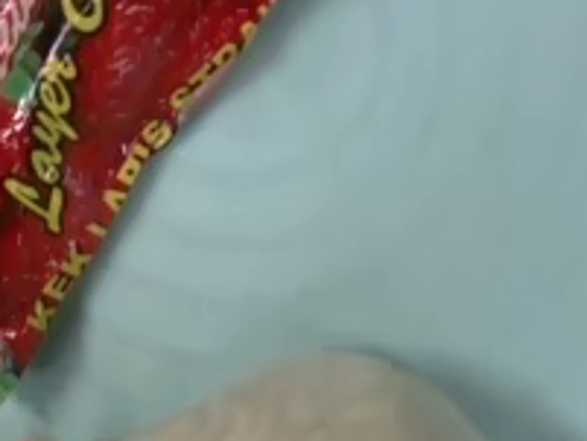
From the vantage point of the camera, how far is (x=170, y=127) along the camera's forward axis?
105mm

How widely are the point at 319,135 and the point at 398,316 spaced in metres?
0.022

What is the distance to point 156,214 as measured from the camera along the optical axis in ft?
0.362

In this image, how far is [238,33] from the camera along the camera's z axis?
0.101 metres

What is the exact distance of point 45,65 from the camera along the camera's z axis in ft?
0.326

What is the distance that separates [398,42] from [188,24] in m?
0.023

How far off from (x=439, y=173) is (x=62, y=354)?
5.0cm

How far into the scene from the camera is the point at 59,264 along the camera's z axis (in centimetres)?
10.7

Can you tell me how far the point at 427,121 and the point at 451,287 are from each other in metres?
0.018

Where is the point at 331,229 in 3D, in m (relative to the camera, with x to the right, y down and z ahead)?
(0.004, 0.001, 0.107)

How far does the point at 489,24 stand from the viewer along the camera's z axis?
0.102 meters

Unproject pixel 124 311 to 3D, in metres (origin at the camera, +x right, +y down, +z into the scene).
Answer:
(-0.020, 0.011, 0.112)

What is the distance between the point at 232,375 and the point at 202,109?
0.101 ft

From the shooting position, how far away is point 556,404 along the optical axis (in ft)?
0.338

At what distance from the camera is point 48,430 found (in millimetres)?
115

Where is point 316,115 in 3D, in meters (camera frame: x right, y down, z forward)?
(0.003, -0.011, 0.106)

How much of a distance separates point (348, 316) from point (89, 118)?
3.6 cm

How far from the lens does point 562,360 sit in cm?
10.3
